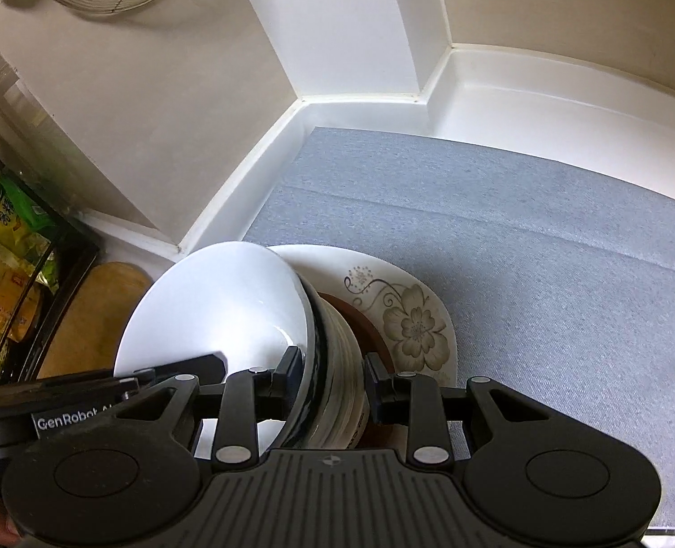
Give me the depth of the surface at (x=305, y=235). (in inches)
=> Somewhere near 11.7 inches.
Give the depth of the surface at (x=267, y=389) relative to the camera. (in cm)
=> 9.4 centimeters from the camera.
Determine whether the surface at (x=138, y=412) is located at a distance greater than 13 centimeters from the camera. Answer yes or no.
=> No
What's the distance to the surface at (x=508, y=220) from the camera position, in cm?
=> It's roughly 24.7 centimeters from the lens.
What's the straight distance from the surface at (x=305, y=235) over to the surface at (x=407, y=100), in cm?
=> Straight line: 17.1 centimeters.
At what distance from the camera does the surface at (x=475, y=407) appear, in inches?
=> 3.0 inches from the camera.
